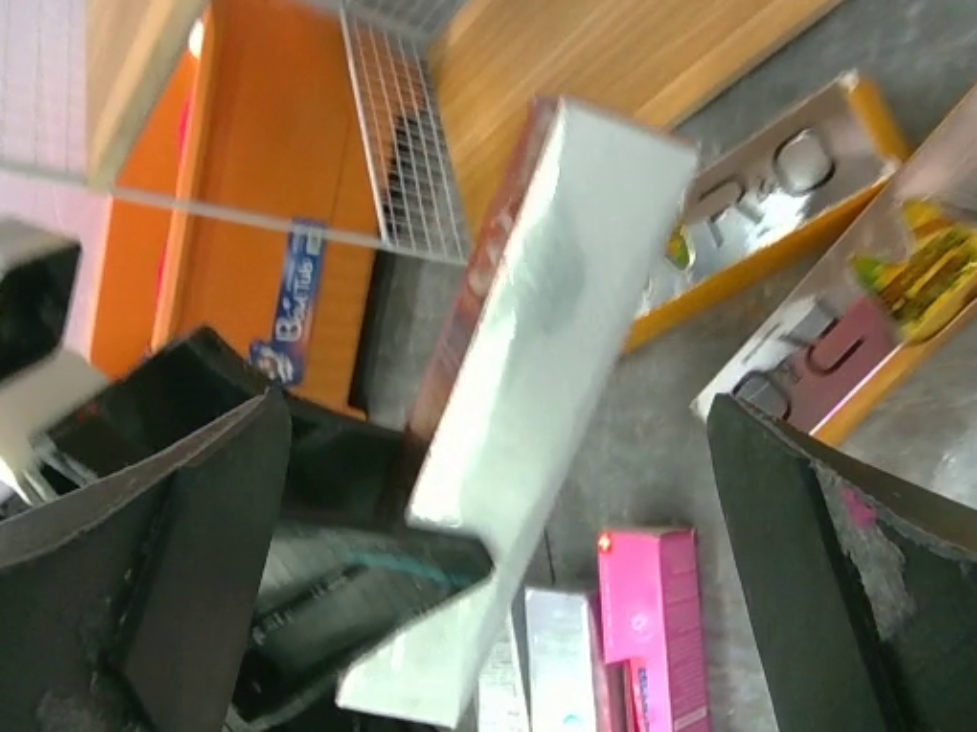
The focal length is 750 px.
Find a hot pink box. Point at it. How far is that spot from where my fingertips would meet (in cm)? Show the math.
Where the fingertips would meet: at (498, 415), depth ≈ 14.9 cm
Hot pink box: at (646, 566), depth ≈ 35.2 cm
Forward = object depth - fingertip depth = 35.2 - 14.9 = 20.3 cm
Right of the fingertips ≈ 6.7 cm
Down from the fingertips ≈ 10.0 cm
Straight-line distance = √(forward² + right² + down²) = √(20.3² + 6.7² + 10.0²) = 23.6 cm
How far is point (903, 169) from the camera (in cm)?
27.4
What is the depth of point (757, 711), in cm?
33.9
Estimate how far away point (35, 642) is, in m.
0.07
